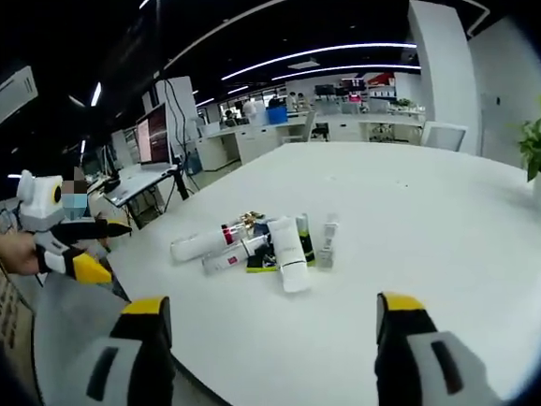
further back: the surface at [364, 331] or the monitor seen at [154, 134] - The monitor seen at [154, 134].
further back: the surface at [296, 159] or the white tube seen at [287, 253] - The surface at [296, 159].
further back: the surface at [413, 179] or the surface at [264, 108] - The surface at [264, 108].
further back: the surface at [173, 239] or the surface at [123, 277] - The surface at [173, 239].
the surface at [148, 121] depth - 645 millimeters.
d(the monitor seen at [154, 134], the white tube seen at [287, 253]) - 674 millimeters.
